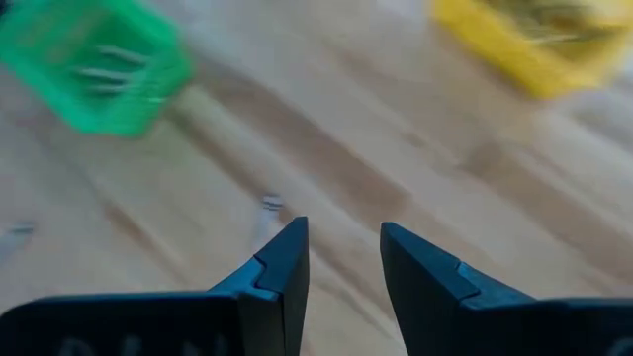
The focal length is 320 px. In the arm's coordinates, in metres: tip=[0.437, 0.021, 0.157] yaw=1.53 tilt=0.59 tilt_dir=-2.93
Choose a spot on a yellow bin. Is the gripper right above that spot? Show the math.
Yellow bin: at (550, 74)
Going straight down, the gripper lands at: (368, 242)
Gap right in the image ≈ 0.135 m
Gap up in the image ≈ 0.119 m
Image right, in the arm's axes = (cos(yaw), sin(yaw)) = (cos(1.53), sin(1.53)) = (0.041, 0.999)
Image up, in the arm's axes = (-sin(yaw), cos(yaw)) = (-0.999, 0.041)
Move = gap right × image right + gap up × image up = 0.135 × (0.041, 0.999) + 0.119 × (-0.999, 0.041) = (-0.113, 0.140) m
Target = tip + move = (0.437, 0.021) + (-0.113, 0.140) = (0.324, 0.161) m
Length of the move = √((-0.113)² + 0.140²) = 0.180 m
Lined up (within 0.02 m)? 0.180 ≥ 0.02, so no
